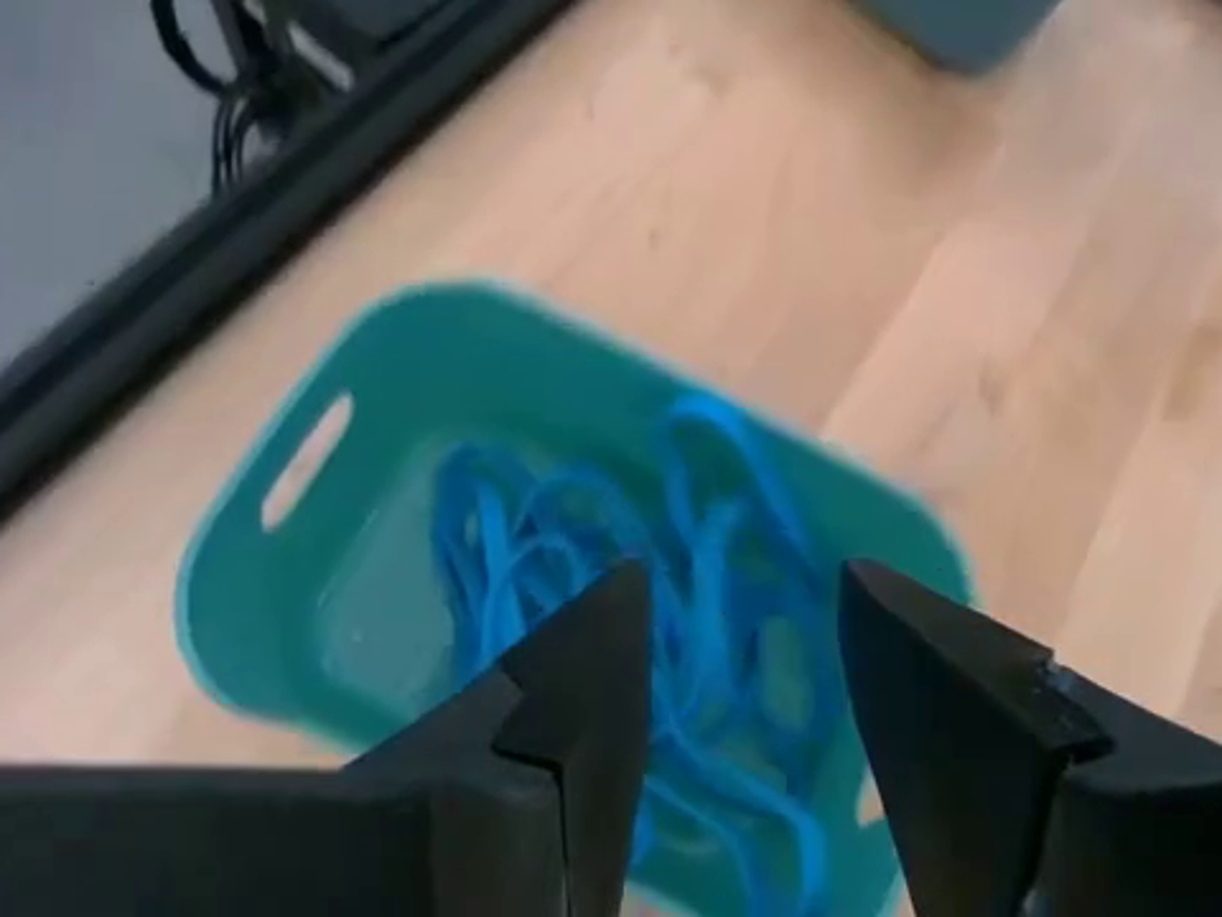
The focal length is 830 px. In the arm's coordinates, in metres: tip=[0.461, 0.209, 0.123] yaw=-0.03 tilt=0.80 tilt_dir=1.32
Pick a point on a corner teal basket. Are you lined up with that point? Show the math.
Corner teal basket: at (464, 368)
Going straight down, the gripper lands at: (613, 724)
Gap right in the picture ≈ -0.045 m
Gap up in the picture ≈ 0.081 m
Picture right, in the arm's axes = (cos(yaw), sin(yaw)) = (cos(-0.03), sin(-0.03)) = (1.000, -0.030)
Picture up, in the arm's axes = (-sin(yaw), cos(yaw)) = (0.030, 1.000)
Move = gap right × picture right + gap up × picture up = -0.045 × (1.000, -0.030) + 0.081 × (0.030, 1.000) = (-0.043, 0.082) m
Goal = tip + move = (0.461, 0.209) + (-0.043, 0.082) = (0.418, 0.291) m
Length of the move = √((-0.043)² + 0.082²) = 0.093 m
Lined up (within 0.02 m)? 0.093 ≥ 0.02, so no
